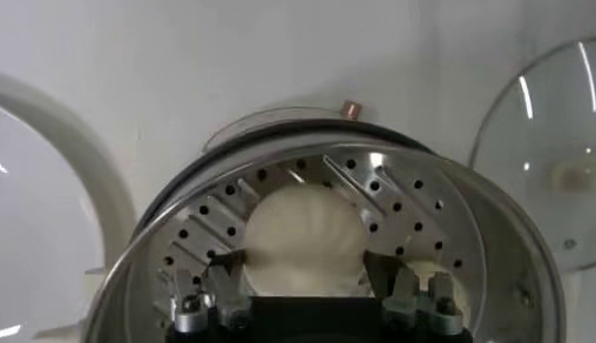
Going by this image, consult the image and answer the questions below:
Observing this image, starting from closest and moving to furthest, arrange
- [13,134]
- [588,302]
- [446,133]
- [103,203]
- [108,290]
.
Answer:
[108,290]
[13,134]
[103,203]
[446,133]
[588,302]

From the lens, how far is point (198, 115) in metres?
0.39

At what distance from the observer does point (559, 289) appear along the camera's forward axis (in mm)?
239

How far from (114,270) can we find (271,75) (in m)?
0.24

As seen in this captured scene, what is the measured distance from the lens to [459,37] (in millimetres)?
417

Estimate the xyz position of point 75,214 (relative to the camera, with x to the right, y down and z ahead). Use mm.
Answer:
(-220, 42, 377)

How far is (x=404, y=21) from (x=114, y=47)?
0.29 metres

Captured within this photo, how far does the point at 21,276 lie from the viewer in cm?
39.8

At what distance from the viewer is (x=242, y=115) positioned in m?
0.40

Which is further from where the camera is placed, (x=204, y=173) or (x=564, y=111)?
(x=564, y=111)

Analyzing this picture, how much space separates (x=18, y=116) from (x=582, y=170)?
0.57 metres

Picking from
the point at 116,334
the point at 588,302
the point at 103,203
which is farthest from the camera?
the point at 588,302

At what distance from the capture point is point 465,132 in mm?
445

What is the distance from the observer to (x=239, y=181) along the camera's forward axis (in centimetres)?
25.6

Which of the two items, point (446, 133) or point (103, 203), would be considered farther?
point (446, 133)

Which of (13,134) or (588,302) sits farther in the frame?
(588,302)

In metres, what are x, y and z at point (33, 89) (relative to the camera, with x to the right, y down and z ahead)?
(-0.252, -0.077, 0.360)

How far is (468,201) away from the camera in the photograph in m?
0.29

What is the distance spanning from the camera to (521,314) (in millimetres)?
277

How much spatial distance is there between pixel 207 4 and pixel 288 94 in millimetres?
116

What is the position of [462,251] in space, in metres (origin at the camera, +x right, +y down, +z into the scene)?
(0.127, 0.062, 0.303)

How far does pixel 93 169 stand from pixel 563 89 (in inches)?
20.62

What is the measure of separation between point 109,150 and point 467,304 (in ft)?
1.17
